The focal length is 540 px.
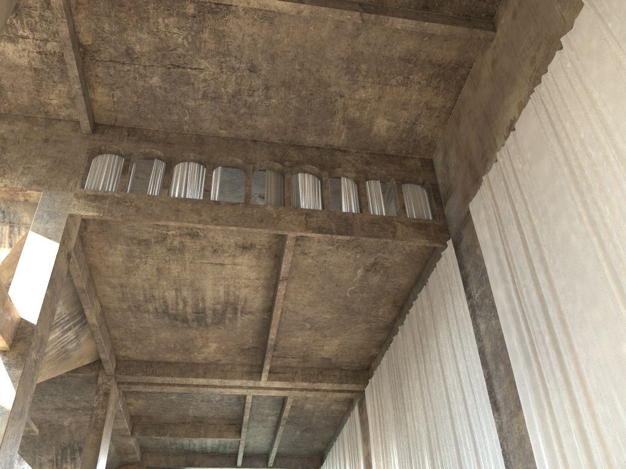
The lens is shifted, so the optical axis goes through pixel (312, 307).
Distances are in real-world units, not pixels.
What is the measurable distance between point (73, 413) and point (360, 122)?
554 inches

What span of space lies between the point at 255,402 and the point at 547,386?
45.0ft

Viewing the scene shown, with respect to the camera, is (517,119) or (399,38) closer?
(517,119)

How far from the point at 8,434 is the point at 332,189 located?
1163 centimetres

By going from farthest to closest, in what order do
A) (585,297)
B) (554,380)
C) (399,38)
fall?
1. (399,38)
2. (554,380)
3. (585,297)

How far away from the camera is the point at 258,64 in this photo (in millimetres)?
11079

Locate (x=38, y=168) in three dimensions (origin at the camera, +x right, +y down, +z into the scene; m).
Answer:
(-5.68, -2.86, 11.11)

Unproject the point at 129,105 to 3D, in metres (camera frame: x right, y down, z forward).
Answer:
(-4.02, -4.42, 11.80)

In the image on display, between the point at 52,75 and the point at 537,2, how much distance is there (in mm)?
9382

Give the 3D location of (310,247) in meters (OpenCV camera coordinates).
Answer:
(-0.05, -1.40, 12.63)

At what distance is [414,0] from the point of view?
10.1 metres

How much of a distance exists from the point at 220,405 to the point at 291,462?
6.70 meters

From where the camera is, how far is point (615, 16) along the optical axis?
6.72m

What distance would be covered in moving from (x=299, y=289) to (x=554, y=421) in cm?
781

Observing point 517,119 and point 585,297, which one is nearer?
point 585,297

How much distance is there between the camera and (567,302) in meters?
7.38

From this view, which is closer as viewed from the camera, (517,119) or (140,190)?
(517,119)

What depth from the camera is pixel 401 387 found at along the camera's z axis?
14.1 m

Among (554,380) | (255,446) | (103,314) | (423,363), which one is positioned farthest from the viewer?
(255,446)

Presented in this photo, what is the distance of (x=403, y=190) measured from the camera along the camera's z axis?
42.8 feet

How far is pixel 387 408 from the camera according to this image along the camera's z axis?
1523 cm

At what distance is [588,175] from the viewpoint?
281 inches

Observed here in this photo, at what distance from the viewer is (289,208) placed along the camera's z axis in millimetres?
11631
